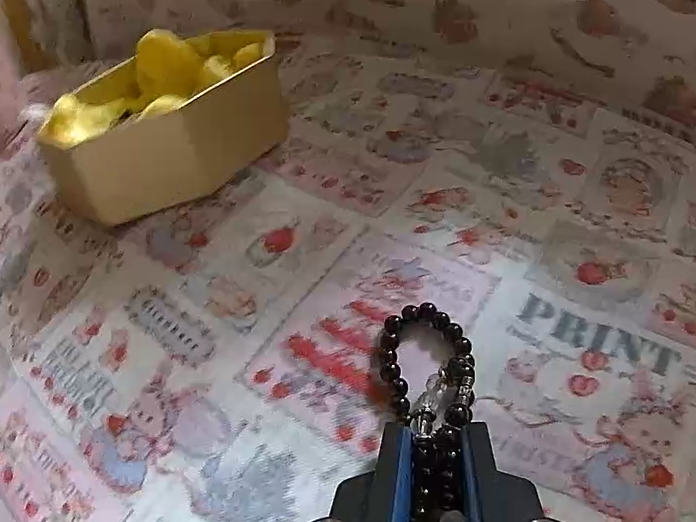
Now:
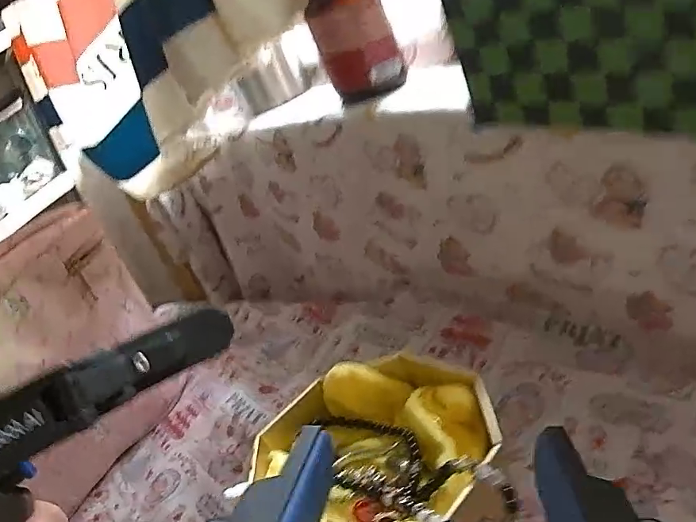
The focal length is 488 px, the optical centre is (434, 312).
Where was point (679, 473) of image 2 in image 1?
[457, 128]
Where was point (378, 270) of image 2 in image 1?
[218, 18]
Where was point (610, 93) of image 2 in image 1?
out of view
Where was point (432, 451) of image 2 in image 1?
hidden
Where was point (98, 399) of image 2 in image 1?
moved
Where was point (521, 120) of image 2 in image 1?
out of view
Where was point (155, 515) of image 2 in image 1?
out of view
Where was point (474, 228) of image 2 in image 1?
out of view
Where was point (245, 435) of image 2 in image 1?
hidden
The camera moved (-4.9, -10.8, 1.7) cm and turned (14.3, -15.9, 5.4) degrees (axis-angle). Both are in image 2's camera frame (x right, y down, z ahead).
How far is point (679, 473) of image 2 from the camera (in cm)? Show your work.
In image 1: (457, 128)
Lens distortion: too large to triangulate
Estimated depth: about 19.8 cm
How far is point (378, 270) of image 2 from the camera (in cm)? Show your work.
In image 1: (218, 18)
Lens distortion: too large to triangulate
Estimated depth: about 39.2 cm
